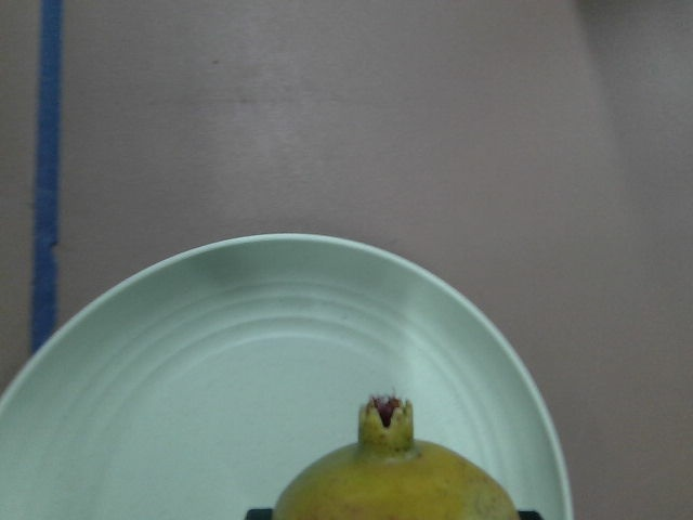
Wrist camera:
Tell me which of the spot at pixel [642, 22] and the spot at pixel [242, 349] sits nearer to the lens.
Answer:
The spot at pixel [242, 349].
Which is the more faraway one, the spot at pixel [104, 452] or the spot at pixel [570, 358]?
Answer:
The spot at pixel [570, 358].
Is the spot at pixel [350, 199] out past 20 cm from the camera? Answer yes or no.
Answer:
Yes.
Depth reading at the spot at pixel [404, 488]?
Answer:
12.5 cm.
Please report the distance between the lens and the spot at pixel [448, 147].
Answer:
26.4 cm.
